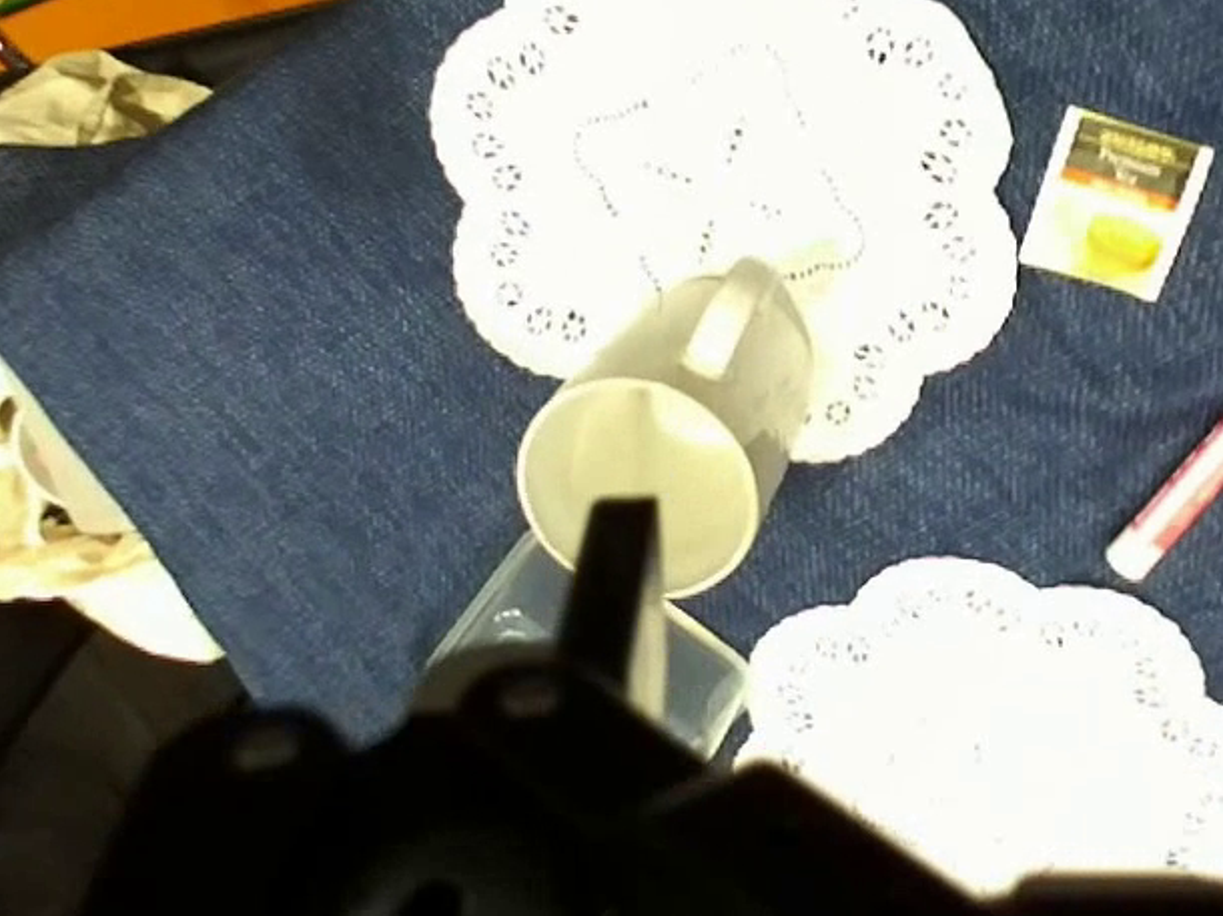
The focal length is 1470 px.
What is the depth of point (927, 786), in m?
0.691
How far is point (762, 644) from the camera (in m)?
0.680
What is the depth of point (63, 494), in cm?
90.7
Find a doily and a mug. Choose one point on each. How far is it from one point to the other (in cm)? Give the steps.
Doily: at (708, 107), depth ≈ 58.4 cm
Mug: at (672, 423), depth ≈ 51.8 cm
Offset in the image plane ≈ 12.5 cm
Depth offset = 58.4 - 51.8 = 6.6 cm
Straight-line distance = sqrt(offset in the image plane^2 + depth offset^2) = sqrt(12.5^2 + 6.6^2) = 14.1 cm
